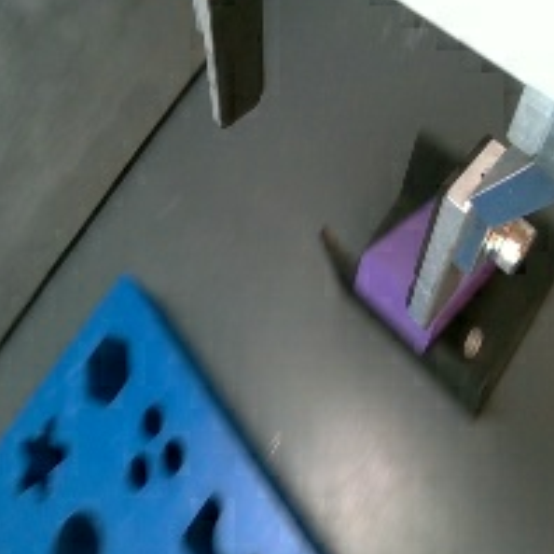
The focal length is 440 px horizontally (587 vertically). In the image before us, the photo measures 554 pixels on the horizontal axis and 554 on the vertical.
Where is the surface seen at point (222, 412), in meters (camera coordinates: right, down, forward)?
(-0.037, 0.070, 0.304)

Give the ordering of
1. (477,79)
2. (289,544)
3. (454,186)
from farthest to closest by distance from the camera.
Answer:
(477,79) → (289,544) → (454,186)

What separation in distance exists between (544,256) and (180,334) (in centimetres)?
28.4

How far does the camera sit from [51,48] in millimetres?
427

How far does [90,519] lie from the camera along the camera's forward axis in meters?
0.325

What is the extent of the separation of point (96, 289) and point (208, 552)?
0.753ft

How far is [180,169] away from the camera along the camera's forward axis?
445 millimetres

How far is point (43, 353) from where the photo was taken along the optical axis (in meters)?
0.431

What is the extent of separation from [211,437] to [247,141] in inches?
8.83

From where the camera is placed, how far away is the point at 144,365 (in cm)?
32.8

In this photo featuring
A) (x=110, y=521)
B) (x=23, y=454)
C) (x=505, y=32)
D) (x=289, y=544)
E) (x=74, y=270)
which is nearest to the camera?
(x=505, y=32)

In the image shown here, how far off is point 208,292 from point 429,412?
0.198 m

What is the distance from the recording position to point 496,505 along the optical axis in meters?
0.270

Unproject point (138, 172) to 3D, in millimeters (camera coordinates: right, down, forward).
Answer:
(-145, -83, 464)

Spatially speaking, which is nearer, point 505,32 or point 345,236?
point 505,32

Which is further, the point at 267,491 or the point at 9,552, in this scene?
the point at 9,552

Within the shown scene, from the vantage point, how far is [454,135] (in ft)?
1.172

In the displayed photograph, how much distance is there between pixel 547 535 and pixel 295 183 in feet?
0.889

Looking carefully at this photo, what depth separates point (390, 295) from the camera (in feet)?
0.836

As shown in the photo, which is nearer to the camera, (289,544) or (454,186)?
(454,186)

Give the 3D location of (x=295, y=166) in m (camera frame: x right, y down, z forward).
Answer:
(0.017, -0.076, 0.400)

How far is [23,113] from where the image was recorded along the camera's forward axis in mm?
427

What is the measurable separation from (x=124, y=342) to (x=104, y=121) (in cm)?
19.1
